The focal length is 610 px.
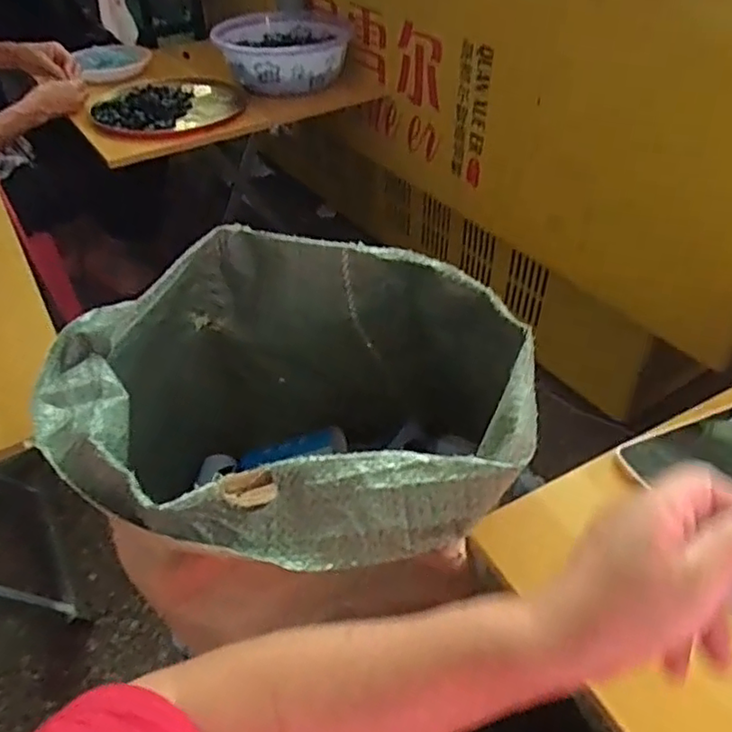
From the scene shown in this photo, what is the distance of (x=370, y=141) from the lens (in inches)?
62.54

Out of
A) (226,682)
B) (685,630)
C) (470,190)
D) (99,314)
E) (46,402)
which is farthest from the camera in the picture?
(470,190)

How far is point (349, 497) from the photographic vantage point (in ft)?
1.20

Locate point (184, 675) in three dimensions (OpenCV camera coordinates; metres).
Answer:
(-0.083, 0.141, 0.279)

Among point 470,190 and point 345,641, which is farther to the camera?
point 470,190

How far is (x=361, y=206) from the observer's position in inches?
73.55

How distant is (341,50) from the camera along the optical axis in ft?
4.40

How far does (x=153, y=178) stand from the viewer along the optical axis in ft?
4.76

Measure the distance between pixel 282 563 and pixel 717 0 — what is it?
888mm

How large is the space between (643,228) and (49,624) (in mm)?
1175

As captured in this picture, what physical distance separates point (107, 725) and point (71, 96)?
1.34 m

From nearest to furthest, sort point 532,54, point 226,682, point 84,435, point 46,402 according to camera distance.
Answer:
1. point 226,682
2. point 84,435
3. point 46,402
4. point 532,54

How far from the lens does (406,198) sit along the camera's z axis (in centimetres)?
163.0

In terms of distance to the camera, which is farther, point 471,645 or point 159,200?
point 159,200

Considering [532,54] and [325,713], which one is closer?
[325,713]

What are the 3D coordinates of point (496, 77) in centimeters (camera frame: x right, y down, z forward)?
(22.8, -50.4, 107.3)

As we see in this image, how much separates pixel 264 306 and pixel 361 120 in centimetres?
115.5

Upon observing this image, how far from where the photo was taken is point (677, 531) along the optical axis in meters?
0.26

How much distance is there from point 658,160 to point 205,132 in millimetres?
842

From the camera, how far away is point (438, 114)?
1.25m

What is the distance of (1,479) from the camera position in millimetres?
1083

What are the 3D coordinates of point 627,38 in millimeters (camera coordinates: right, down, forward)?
(383, -479, 895)

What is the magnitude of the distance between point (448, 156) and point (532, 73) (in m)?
0.30
